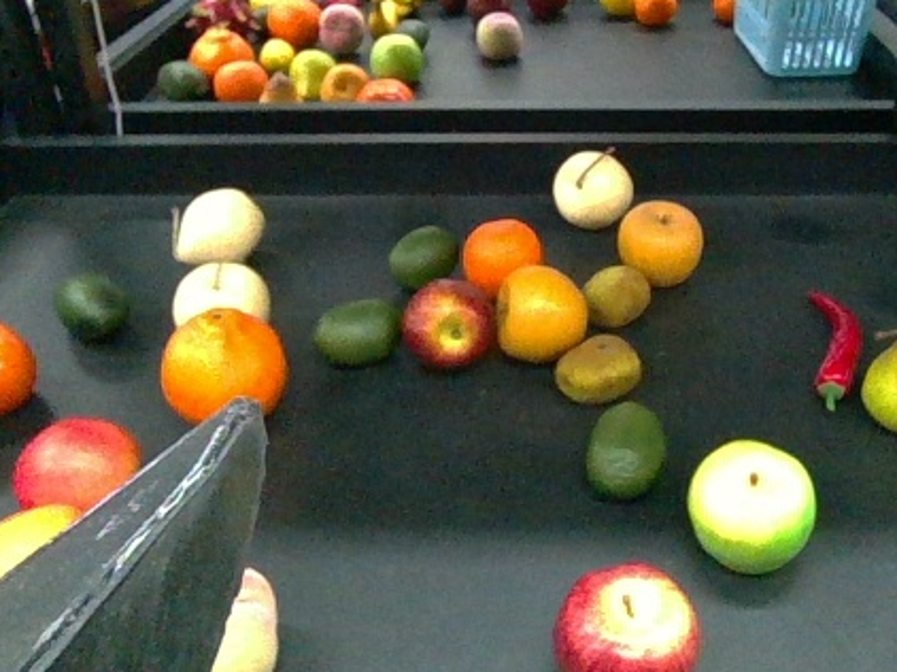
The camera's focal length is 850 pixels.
What's the left-right separation from the fingertips to the red apple? Measure in centimeters. Round it. Use signs: + is right.
+4

I need the approach-axis distance from the fingertips to the red apple. Measure in centimeters. Round it.
21

Identify whether the end effector should move up or down in the wrist image to point at the red apple.
down

